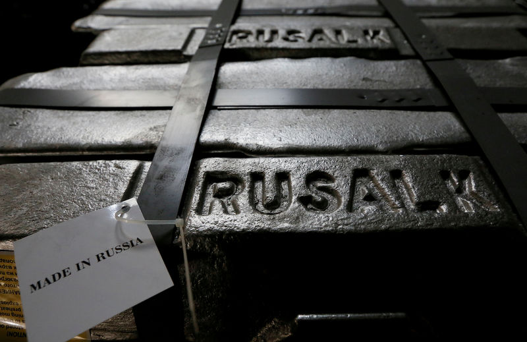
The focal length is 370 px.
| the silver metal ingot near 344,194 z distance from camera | 0.302 metres. |
